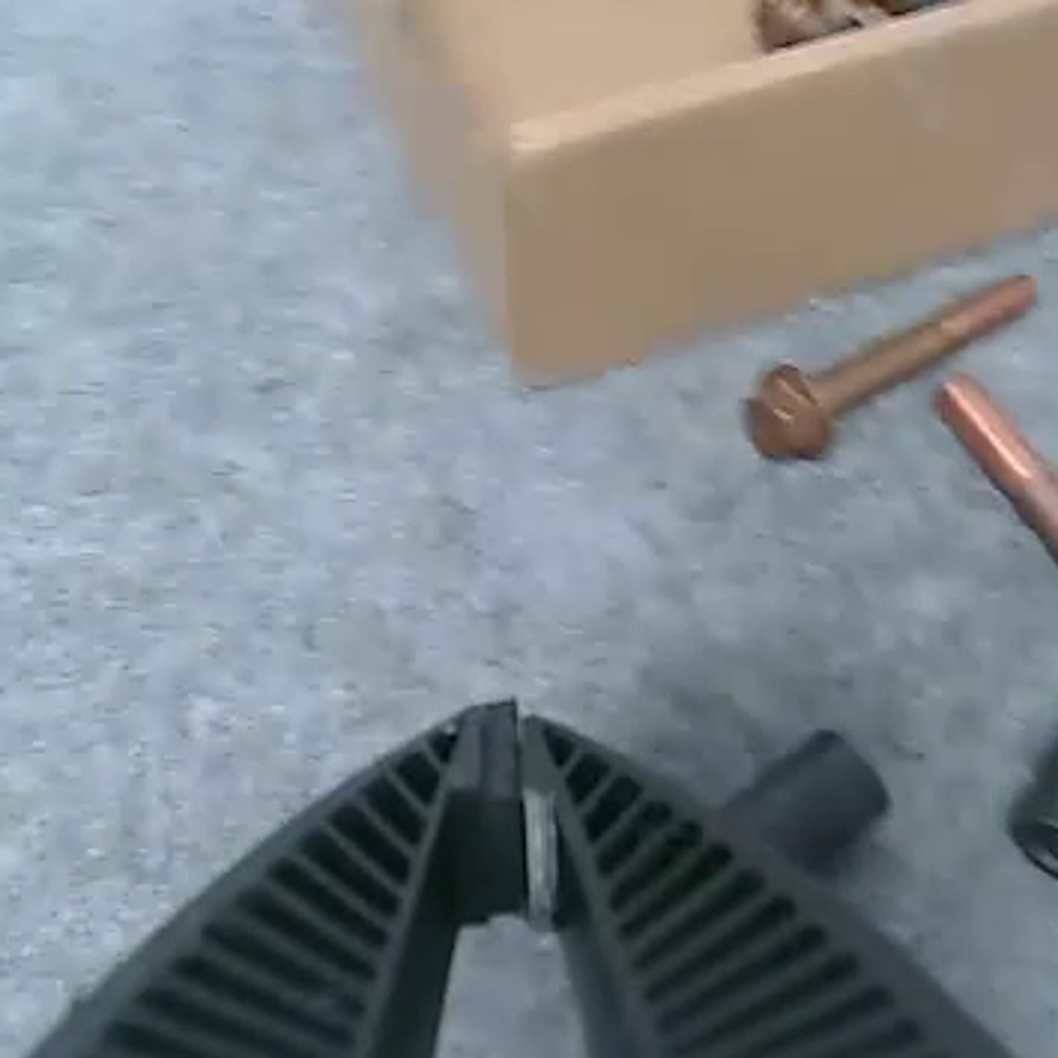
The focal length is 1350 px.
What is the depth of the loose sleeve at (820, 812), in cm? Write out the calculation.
Real span ≈ 1.8 cm
Edge pixels: (773, 765), (853, 845)
Span in the image = √((853 − 773)² + (845 − 765)²) = 113 px
Depth = focal length × real span / span in the image = 1350 × 1.8 / 113 = 21.5 cm
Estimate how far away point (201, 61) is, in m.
0.346
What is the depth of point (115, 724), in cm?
24.7
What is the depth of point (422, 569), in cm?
26.5
